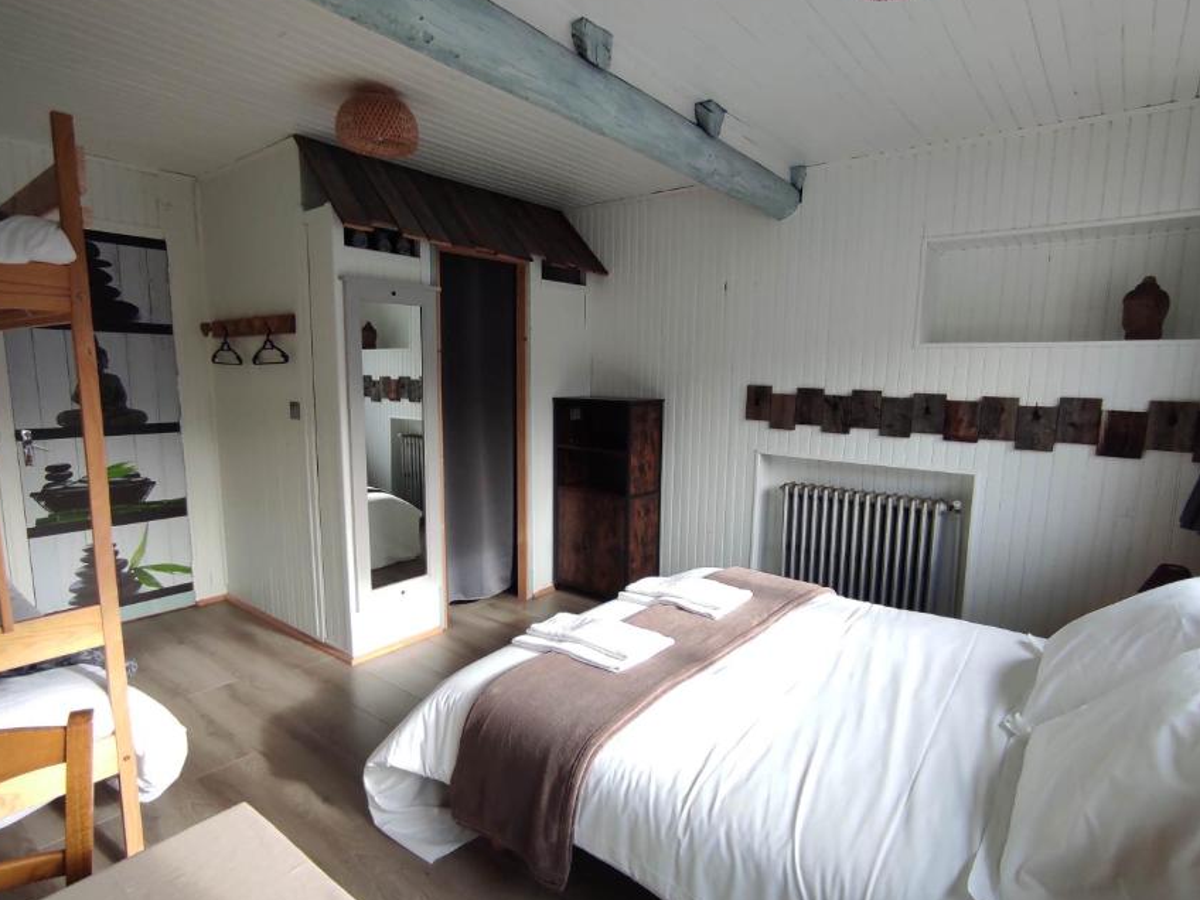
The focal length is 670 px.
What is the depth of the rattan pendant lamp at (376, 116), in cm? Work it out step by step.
Opposite edges: (334, 122), (418, 122)
Actual size ≈ 29.4 cm
Size in the image = 418 - 334 = 84 px
Depth = focal length × actual size / size in the image = 670 × 29.4 / 84 = 234.5 cm
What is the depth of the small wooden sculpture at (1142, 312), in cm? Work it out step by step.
Opposite edges: (1149, 275), (1148, 340)
Actual size ≈ 25.6 cm
Size in the image = √((1149 - 1148)² + (340 - 275)²) = 65 px
Depth = focal length × actual size / size in the image = 670 × 25.6 / 65 = 263.9 cm
